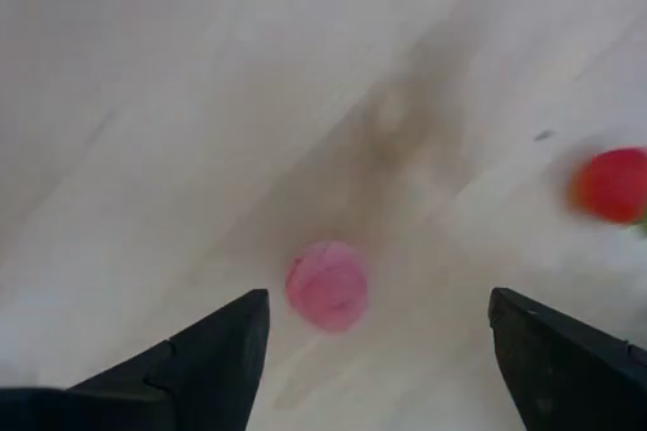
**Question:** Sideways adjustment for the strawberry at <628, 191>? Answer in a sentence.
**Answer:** Relative to the jaws, the side-to-side position of the strawberry at <628, 191> is 3.6 in right.

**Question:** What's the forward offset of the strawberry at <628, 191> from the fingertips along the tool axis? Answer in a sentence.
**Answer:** Projected onto the approach axis, the distance from the fingertips to the strawberry at <628, 191> comes to 1.5 in.

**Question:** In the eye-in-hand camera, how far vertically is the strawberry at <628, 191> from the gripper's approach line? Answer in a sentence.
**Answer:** The up/down offset of the strawberry at <628, 191> from the tool axis, in the gripper's own frame, is 0.9 in up.

